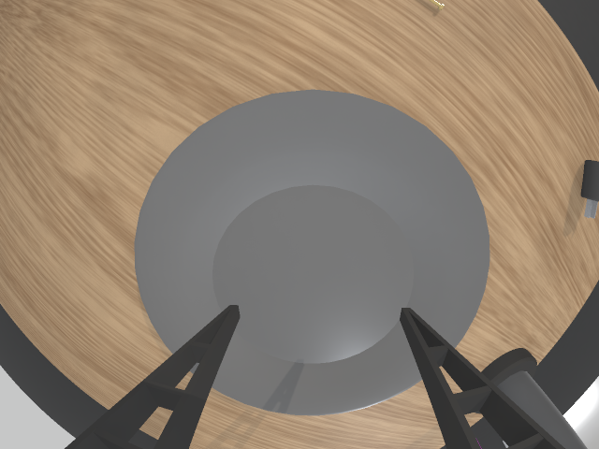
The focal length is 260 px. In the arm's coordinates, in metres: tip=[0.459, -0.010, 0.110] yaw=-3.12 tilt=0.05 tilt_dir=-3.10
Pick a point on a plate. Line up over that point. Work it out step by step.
Plate: pixel (312, 248)
Spot straight below the gripper: (316, 267)
Error right in the picture ≈ -0.003 m
Error up in the picture ≈ 0.013 m
Picture right, in the arm's axes = (cos(yaw), sin(yaw)) = (cos(-3.12), sin(-3.12)) = (-1.000, -0.022)
Picture up, in the arm's axes = (-sin(yaw), cos(yaw)) = (0.022, -1.000)
Move = error right × picture right + error up × picture up = -0.003 × (-1.000, -0.022) + 0.013 × (0.022, -1.000) = (0.003, -0.013) m
Goal = tip + move = (0.459, -0.010) + (0.003, -0.013) = (0.462, -0.023) m
Length of the move = √(0.003² + (-0.013)²) = 0.013 m
Already lined up (within 0.02 m)? 0.013 < 0.02, so yes
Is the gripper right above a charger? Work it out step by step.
Charger: pixel (594, 185)
Spot straight below the gripper: (316, 267)
Error right in the picture ≈ 0.237 m
Error up in the picture ≈ 0.067 m
Picture right, in the arm's axes = (cos(yaw), sin(yaw)) = (cos(-3.12), sin(-3.12)) = (-1.000, -0.022)
Picture up, in the arm's axes = (-sin(yaw), cos(yaw)) = (0.022, -1.000)
Move = error right × picture right + error up × picture up = 0.237 × (-1.000, -0.022) + 0.067 × (0.022, -1.000) = (-0.236, -0.072) m
Goal = tip + move = (0.459, -0.010) + (-0.236, -0.072) = (0.223, -0.082) m
Length of the move = √((-0.236)² + (-0.072)²) = 0.247 m
Lined up (within 0.02 m)? 0.247 ≥ 0.02, so no
